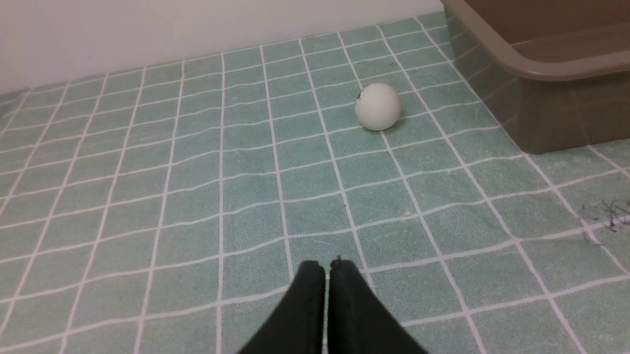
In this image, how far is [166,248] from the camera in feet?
1.054

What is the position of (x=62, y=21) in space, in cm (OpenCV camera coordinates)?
(-29.2, -18.5, 51.2)

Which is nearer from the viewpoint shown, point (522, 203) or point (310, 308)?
point (310, 308)

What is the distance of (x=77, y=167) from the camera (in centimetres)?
41.1

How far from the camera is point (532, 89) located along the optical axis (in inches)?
11.41

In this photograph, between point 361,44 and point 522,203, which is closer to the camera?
point 522,203

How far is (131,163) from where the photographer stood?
0.404m

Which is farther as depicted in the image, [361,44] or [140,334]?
[361,44]

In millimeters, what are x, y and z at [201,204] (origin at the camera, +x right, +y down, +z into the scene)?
(-91, 17, 351)

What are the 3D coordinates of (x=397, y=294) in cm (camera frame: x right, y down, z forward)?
(4.9, 6.8, 27.0)

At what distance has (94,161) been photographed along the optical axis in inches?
16.36

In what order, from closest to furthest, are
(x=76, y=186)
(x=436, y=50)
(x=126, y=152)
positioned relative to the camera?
(x=76, y=186) < (x=126, y=152) < (x=436, y=50)

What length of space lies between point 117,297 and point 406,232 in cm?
19.7

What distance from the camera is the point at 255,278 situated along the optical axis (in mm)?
292

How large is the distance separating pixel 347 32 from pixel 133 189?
32.1 cm

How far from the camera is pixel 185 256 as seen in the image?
1.028 ft

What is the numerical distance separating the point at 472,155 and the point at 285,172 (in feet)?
0.492

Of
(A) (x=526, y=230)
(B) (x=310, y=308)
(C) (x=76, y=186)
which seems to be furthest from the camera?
(C) (x=76, y=186)

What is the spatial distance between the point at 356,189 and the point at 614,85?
18.3 cm

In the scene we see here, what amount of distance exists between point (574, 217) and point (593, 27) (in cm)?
27.5

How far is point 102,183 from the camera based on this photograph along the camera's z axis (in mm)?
388

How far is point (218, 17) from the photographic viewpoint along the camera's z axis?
1.746 ft

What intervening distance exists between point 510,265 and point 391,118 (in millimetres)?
162
